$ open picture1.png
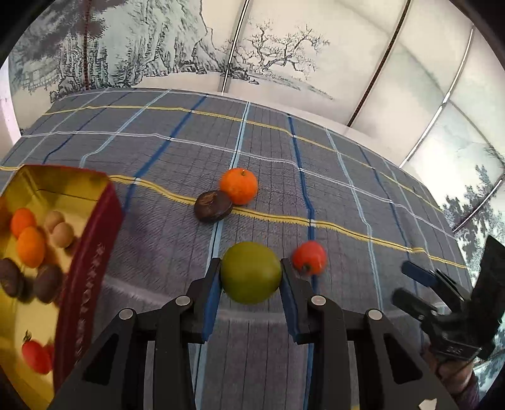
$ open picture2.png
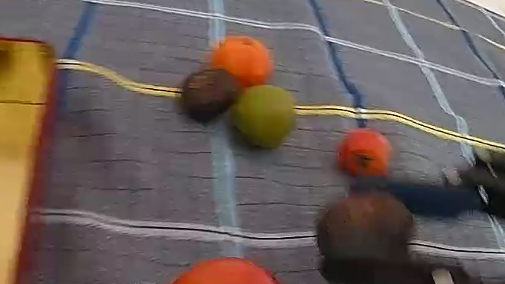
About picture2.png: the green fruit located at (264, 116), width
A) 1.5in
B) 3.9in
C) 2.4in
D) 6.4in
A) 1.5in
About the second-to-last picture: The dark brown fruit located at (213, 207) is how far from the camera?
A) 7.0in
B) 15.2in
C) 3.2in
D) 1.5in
A) 7.0in
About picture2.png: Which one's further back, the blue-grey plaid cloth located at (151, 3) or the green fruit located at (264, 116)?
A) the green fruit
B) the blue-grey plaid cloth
B) the blue-grey plaid cloth
